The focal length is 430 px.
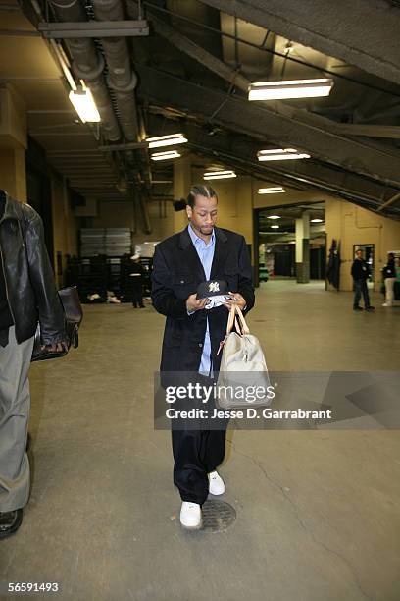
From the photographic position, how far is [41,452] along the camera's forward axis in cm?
272

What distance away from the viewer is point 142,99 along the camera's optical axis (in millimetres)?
8430

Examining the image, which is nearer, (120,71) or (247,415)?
(247,415)

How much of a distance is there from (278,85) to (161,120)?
5.21 meters

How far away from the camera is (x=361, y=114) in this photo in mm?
9258

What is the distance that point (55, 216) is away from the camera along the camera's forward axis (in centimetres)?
1221

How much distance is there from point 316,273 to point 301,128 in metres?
23.7

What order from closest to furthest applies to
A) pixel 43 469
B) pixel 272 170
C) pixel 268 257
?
pixel 43 469
pixel 272 170
pixel 268 257

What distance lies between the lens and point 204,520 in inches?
77.6

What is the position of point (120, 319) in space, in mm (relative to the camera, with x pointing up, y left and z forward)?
(-410, 1715, 9203)

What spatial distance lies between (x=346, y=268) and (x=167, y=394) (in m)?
15.8

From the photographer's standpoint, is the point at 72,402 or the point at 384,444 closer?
the point at 384,444

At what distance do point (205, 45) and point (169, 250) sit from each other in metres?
6.86

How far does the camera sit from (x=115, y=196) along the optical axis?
16.2 metres

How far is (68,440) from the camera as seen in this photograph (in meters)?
2.89

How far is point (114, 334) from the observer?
23.7 ft

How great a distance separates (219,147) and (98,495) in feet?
35.0

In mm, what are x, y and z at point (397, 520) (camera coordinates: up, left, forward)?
(-1003, -900, 1954)

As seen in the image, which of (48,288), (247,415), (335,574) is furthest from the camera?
(247,415)

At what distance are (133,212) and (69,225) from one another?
348 cm

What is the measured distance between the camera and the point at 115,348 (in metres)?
6.02

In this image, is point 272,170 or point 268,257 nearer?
point 272,170

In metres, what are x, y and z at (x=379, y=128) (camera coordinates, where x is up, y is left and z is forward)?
(2.84, -2.97, 7.09)
